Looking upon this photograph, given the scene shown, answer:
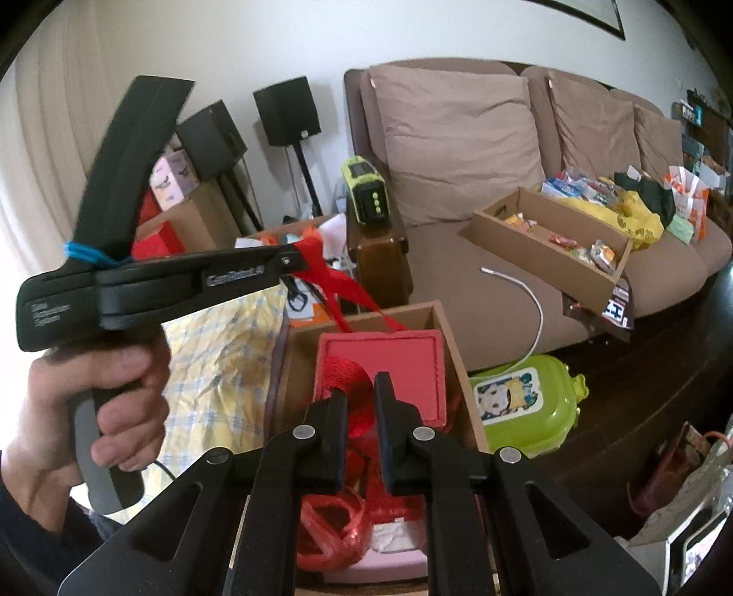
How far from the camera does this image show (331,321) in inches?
17.74

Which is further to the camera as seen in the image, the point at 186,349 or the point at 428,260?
the point at 428,260

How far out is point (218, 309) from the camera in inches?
14.65

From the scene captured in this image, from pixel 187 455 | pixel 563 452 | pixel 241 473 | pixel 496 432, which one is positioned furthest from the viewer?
pixel 563 452

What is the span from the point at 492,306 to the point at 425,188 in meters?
0.39

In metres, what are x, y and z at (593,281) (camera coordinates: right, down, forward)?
(0.450, -0.043, 0.403)

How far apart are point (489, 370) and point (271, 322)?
45.1cm

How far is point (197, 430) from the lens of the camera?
0.23m

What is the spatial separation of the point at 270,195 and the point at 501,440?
1.16 meters

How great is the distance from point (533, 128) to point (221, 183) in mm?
1118

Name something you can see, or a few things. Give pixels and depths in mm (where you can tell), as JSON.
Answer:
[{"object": "snack tray", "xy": [545, 239]}, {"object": "green lunch box", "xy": [522, 404], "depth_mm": 450}, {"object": "white cable", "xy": [541, 318]}, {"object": "yellow checked cloth", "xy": [216, 349], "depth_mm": 313}, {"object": "brown sofa", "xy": [458, 248], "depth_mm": 654}, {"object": "open cardboard box", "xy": [367, 323], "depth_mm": 442}]

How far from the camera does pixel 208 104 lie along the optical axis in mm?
772

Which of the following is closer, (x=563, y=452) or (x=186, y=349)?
(x=186, y=349)

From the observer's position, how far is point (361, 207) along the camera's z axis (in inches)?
18.40

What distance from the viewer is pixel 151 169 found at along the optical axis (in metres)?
0.07

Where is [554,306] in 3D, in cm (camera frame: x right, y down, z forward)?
(39.7, 0.5, 47.8)

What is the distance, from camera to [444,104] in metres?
0.64

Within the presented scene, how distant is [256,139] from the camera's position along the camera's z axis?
92.3 cm
